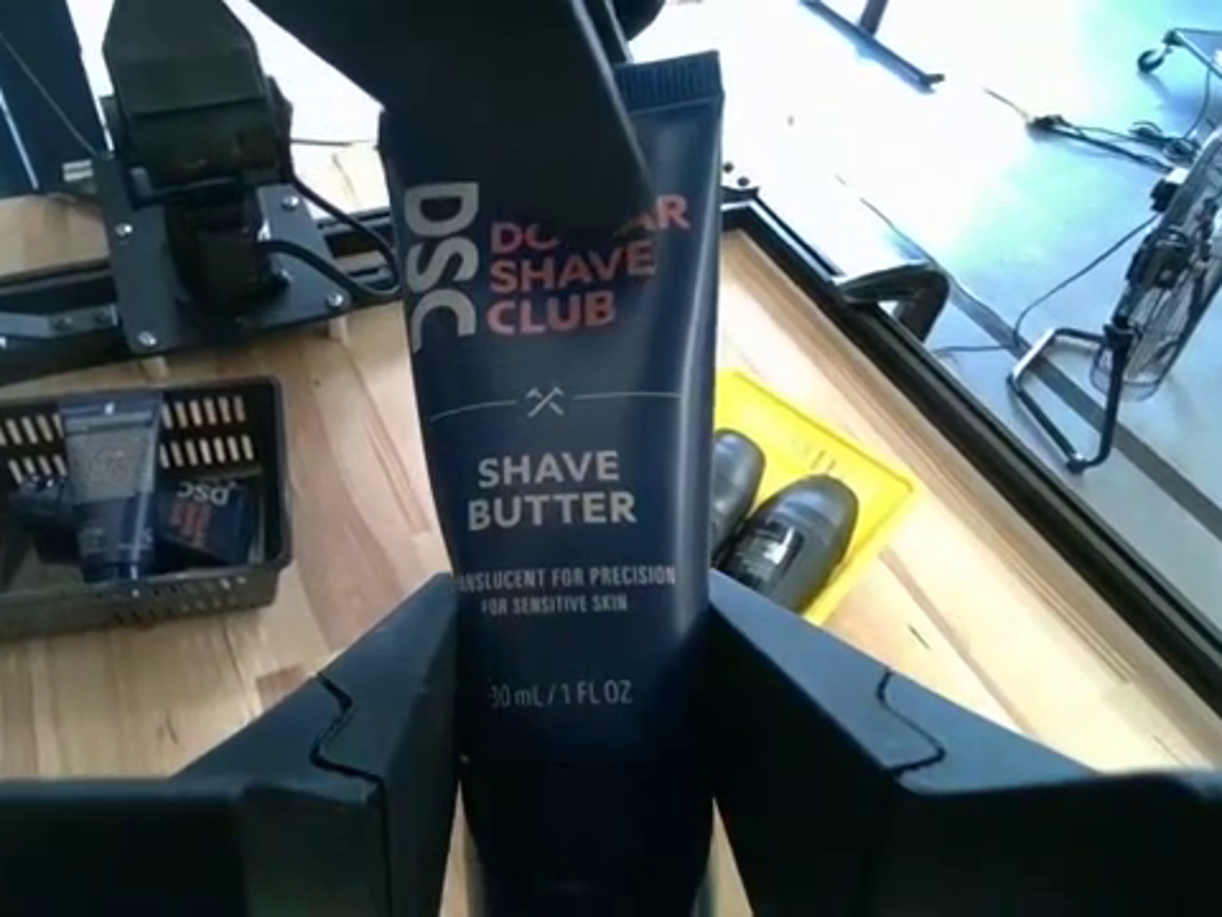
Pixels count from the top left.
Question: Looking at the picture, what's the actual width of the dark navy shave-butter tube at pixel x=110, y=421? Report lengths in cm. Answer in JSON.
Answer: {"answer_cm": 3.6}

Question: From where this photo was taken, how far away is the dark navy shave-butter tube at pixel x=110, y=421? Report lengths in cm. Answer in JSON.
Answer: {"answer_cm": 37.9}

